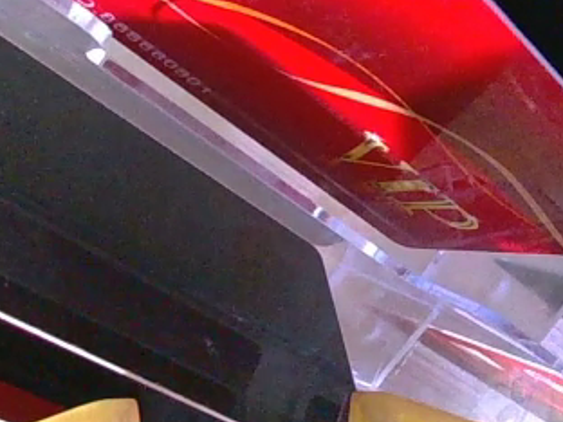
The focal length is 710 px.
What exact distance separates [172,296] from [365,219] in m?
0.042

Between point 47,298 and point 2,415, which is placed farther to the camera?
point 2,415

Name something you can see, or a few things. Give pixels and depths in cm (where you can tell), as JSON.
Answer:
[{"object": "clear stand", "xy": [500, 307]}, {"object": "credit cards", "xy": [336, 64], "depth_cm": 8.4}]

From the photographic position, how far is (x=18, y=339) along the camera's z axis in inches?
4.66

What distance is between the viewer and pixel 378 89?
86 millimetres

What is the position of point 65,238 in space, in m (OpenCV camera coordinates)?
(-0.029, 0.004, 0.093)

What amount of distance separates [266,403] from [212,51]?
5.2 centimetres

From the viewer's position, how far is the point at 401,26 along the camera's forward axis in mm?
73

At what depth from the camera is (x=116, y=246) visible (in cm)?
10.0

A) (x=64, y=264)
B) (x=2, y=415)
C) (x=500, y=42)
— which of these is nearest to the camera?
(x=500, y=42)

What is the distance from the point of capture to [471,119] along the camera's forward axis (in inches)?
3.36

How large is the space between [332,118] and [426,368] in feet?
0.406

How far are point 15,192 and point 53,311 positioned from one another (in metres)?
0.018

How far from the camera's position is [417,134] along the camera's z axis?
9.3 centimetres

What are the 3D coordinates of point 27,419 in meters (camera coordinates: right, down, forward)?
(-0.041, 0.033, 0.113)

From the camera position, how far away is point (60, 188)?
0.099m

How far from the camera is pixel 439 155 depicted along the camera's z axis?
0.097m

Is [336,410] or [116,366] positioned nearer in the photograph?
[116,366]
